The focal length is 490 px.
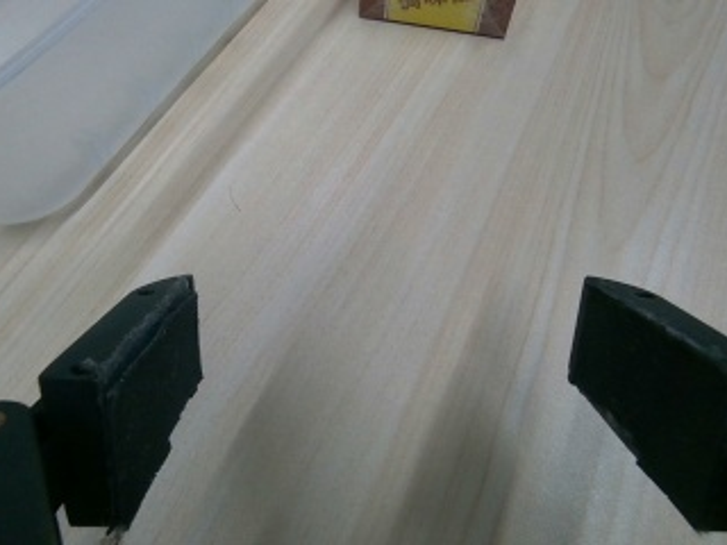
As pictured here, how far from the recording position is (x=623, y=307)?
0.273 ft

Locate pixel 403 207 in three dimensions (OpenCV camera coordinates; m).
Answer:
(0.012, -0.020, 0.154)

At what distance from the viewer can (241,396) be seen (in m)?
0.124

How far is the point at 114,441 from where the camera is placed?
6.3 cm

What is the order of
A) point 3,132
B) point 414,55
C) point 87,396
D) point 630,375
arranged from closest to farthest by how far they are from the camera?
point 87,396 → point 630,375 → point 3,132 → point 414,55

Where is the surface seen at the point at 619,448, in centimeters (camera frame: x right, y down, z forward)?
(6.2, 4.3, 12.2)

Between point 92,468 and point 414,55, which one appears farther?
point 414,55

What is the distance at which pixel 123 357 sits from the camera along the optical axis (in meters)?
0.067

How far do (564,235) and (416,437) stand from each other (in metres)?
0.077

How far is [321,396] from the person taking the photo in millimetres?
125

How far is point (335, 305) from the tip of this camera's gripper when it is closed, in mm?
27

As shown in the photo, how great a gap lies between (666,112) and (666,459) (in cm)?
14.8

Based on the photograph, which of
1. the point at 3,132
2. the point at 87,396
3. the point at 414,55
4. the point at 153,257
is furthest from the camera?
the point at 414,55

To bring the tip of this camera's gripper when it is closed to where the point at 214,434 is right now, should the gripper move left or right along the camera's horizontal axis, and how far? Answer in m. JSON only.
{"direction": "left", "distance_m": 0.041}

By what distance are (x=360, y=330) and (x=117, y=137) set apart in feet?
0.312

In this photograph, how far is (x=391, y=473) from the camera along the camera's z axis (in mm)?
117

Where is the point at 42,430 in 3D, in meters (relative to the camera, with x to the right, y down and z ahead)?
(-0.042, 0.021, 0.062)

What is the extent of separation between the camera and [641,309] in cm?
8.0

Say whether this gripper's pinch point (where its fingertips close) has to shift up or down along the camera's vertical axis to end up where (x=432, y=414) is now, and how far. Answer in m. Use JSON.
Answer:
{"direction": "down", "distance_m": 0.028}

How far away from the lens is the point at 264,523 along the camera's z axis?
110 mm

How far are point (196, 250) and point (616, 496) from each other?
126 millimetres

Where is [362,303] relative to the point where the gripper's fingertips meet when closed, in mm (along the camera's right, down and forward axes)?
(-5, 1, 24)

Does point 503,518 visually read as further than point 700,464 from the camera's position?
Yes

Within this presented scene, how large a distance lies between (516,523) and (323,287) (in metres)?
0.075

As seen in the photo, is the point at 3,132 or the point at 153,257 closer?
the point at 3,132

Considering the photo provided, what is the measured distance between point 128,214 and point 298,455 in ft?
0.293

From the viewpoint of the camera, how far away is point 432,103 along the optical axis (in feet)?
0.580
